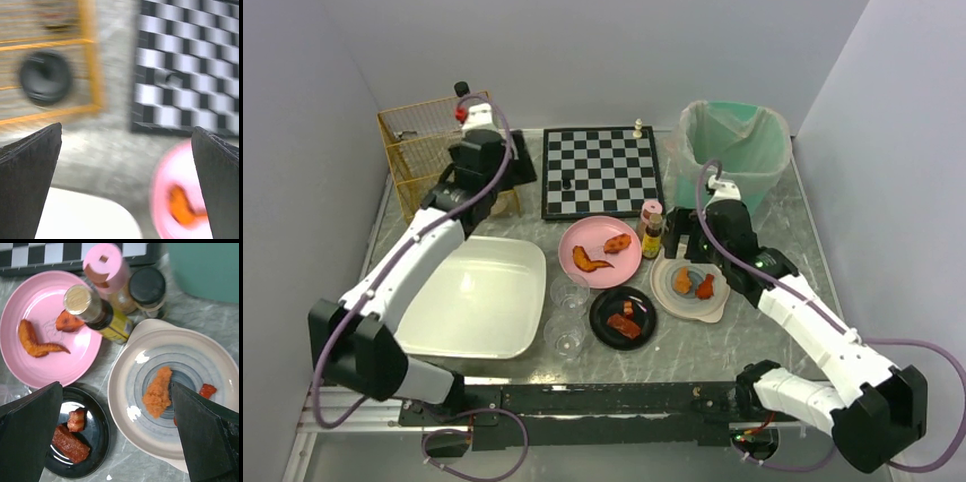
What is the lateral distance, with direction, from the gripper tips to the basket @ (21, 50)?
Left by 7.7 inches.
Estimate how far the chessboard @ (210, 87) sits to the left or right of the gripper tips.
Right by 5.8 inches.
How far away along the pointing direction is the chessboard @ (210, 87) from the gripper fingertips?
8.5 inches.
